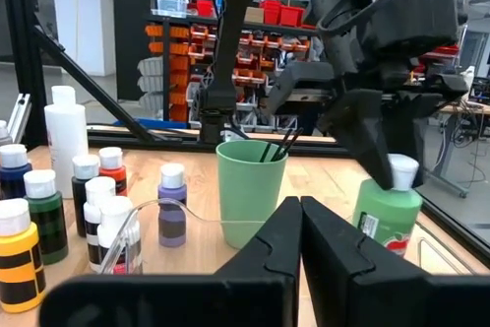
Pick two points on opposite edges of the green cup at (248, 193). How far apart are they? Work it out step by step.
Physical span ≈ 7.0 cm
Edge pixels: (219, 195), (278, 192)
Span in the image = √((278 − 219)² + (195 − 192)²) = 59 px
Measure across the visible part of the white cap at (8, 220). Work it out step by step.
Physical span ≈ 2.8 cm
Edge pixels: (6, 200), (11, 234)
Span in the image = √((11 − 6)² + (234 − 200)²) = 34 px
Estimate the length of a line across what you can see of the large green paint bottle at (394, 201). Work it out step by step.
Physical span ≈ 4.8 cm
Edge pixels: (360, 190), (418, 210)
Span in the image = √((418 − 360)² + (210 − 190)²) = 61 px
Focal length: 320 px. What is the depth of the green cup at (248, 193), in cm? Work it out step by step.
Depth = focal length × physical span / span in the image = 320 × 7.0 / 59 = 38.0 cm
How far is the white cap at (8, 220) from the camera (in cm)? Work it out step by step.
Depth = focal length × physical span / span in the image = 320 × 2.8 / 34 = 26.4 cm
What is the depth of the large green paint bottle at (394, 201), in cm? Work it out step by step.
Depth = focal length × physical span / span in the image = 320 × 4.8 / 61 = 25.2 cm
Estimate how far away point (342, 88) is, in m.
0.265
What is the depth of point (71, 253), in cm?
36.2
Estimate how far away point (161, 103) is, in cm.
264.0
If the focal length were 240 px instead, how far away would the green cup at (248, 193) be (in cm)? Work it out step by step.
Depth = focal length × physical span / span in the image = 240 × 7.0 / 59 = 28.5 cm
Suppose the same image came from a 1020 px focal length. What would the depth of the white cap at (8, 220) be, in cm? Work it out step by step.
Depth = focal length × physical span / span in the image = 1020 × 2.8 / 34 = 84.0 cm
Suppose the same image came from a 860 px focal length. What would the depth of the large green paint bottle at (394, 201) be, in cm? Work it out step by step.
Depth = focal length × physical span / span in the image = 860 × 4.8 / 61 = 67.7 cm
